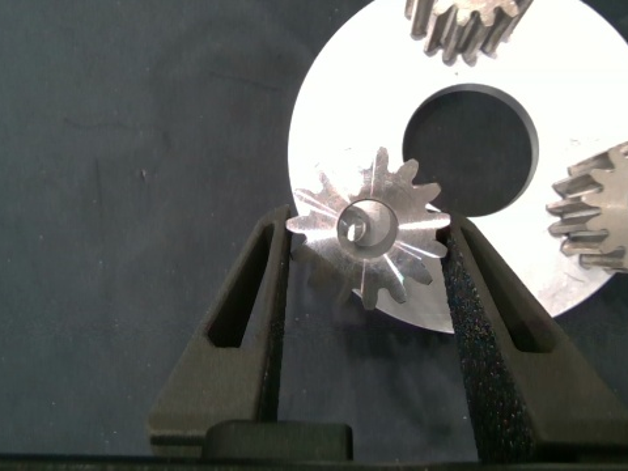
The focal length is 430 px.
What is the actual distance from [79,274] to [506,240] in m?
0.17

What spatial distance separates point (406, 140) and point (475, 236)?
7.7cm

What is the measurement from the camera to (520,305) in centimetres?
8.7

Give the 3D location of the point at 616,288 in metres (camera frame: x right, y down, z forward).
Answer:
(0.118, 0.021, 0.160)

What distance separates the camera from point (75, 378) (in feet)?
0.59

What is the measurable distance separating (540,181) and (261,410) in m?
0.14

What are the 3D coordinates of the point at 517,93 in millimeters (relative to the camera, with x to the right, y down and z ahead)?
(79, -55, 161)

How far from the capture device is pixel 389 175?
10.8 cm

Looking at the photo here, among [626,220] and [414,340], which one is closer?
[626,220]

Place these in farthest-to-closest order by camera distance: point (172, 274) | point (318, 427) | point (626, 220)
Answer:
point (172, 274)
point (626, 220)
point (318, 427)

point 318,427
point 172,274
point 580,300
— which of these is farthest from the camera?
point 172,274

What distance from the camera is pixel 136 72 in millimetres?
183

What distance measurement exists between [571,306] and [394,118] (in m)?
0.10

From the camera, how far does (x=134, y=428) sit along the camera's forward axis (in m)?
0.18

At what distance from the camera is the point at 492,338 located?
0.264 feet

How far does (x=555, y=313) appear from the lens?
0.16 metres

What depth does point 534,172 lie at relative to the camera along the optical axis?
6.29 inches

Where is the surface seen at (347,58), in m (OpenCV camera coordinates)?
(0.013, -0.071, 0.168)

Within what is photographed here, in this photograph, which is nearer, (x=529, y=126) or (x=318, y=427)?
(x=318, y=427)

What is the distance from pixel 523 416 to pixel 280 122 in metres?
0.14

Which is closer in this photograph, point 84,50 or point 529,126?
point 529,126

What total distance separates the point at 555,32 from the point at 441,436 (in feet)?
0.54

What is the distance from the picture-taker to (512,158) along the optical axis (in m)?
0.17
